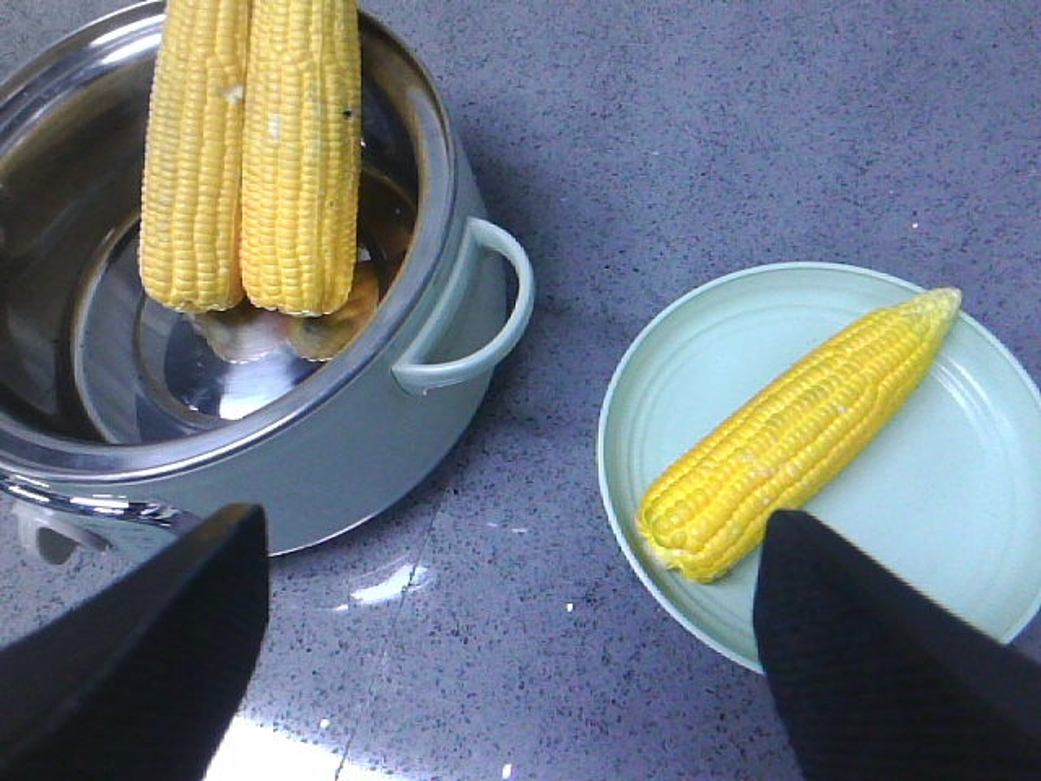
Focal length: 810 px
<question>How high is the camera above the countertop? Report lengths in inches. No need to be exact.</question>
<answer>The camera is at 15 inches.</answer>
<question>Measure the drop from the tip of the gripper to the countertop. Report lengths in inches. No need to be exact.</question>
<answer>I'd estimate 10 inches.</answer>
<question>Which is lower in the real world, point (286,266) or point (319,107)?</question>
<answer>It's point (286,266).</answer>
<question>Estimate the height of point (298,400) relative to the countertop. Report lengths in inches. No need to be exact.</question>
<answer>Its height is 5 inches.</answer>
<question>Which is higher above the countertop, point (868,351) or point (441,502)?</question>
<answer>Point (868,351) is higher.</answer>
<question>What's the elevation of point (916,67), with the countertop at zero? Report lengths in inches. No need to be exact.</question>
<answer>Its height is 0 inches.</answer>
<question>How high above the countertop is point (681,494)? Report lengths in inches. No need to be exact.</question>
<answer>Its height is 2 inches.</answer>
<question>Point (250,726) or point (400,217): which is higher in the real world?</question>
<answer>Point (400,217) is higher.</answer>
